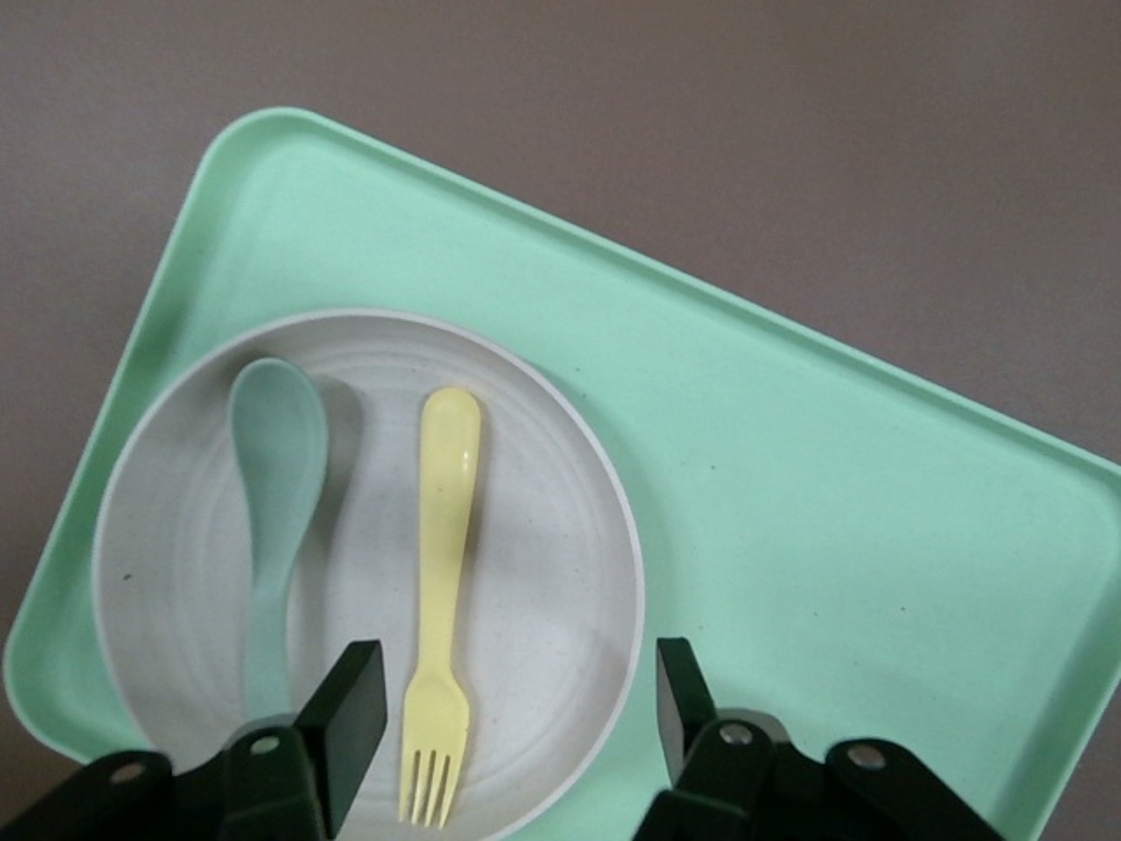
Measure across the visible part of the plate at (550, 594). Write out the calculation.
Real size ≈ 19.4 cm
Edge pixels: (116, 469), (633, 676)
Size in pixels = √((633 − 116)² + (676 − 469)²) = 557 px
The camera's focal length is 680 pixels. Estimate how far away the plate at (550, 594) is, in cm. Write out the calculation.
Depth = focal length × real size / size in pixels = 680 × 19.4 / 557 = 23.7 cm
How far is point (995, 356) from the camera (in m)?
0.245
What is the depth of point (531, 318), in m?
0.255
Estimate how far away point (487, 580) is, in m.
0.255
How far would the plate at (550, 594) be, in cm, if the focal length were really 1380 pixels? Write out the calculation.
Depth = focal length × real size / size in pixels = 1380 × 19.4 / 557 = 48.1 cm
